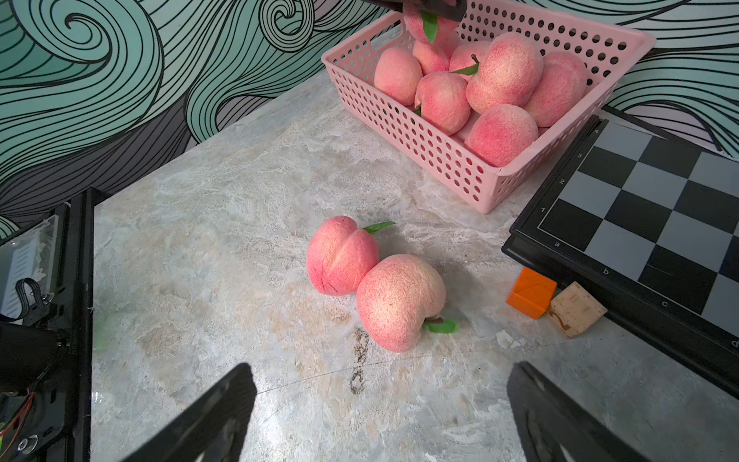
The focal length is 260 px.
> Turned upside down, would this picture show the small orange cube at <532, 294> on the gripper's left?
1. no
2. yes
2
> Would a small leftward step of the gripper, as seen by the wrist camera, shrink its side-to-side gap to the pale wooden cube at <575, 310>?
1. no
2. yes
1
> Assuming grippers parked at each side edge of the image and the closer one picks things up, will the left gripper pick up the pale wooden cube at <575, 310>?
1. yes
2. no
2
